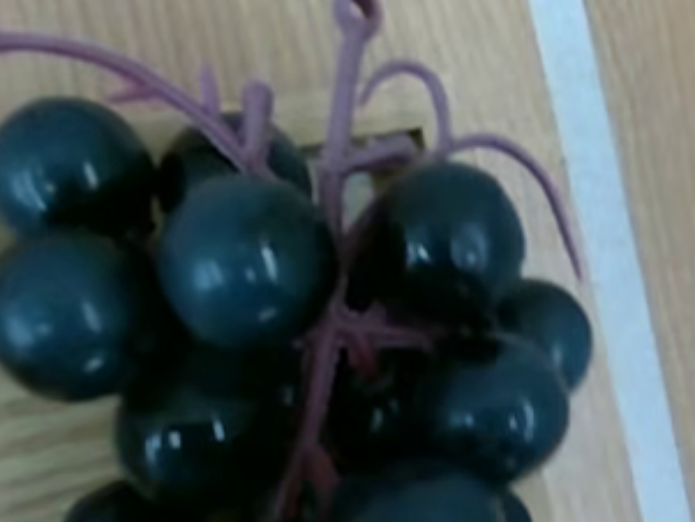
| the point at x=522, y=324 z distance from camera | 12 cm. |
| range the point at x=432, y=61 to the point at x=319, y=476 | 9 cm. |
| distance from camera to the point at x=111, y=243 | 11 cm. |
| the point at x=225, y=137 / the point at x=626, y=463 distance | 11 cm. |
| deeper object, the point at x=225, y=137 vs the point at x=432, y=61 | The point at x=432, y=61. |
